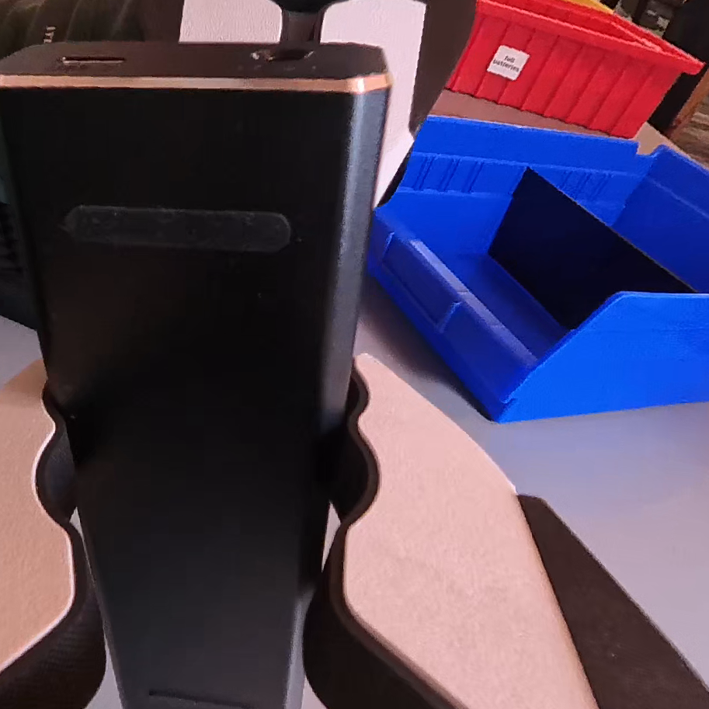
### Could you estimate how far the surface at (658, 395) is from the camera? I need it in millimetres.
461

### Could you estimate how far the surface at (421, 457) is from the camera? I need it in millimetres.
102

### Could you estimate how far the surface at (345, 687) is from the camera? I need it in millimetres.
71

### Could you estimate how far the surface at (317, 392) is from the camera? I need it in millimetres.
97

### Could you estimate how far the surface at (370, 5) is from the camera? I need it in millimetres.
177

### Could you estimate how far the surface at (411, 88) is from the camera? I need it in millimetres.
170

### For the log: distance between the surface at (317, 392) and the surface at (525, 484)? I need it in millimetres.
290

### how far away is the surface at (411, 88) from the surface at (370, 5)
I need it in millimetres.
28

